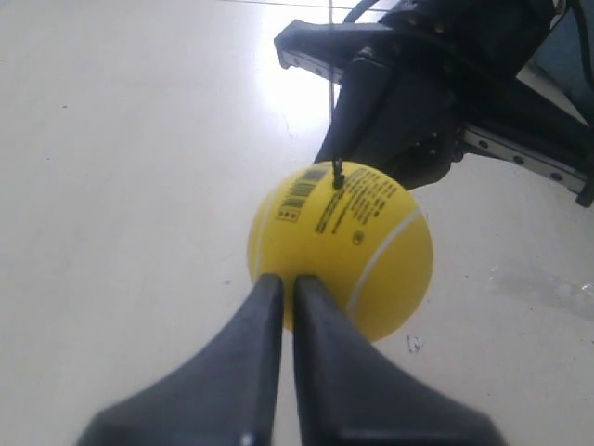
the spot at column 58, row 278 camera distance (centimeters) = 31
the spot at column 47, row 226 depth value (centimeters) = 34
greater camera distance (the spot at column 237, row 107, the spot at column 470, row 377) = spot at column 237, row 107
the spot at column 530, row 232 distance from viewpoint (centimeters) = 35
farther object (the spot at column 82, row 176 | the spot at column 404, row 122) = spot at column 82, row 176
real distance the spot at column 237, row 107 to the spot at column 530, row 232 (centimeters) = 29
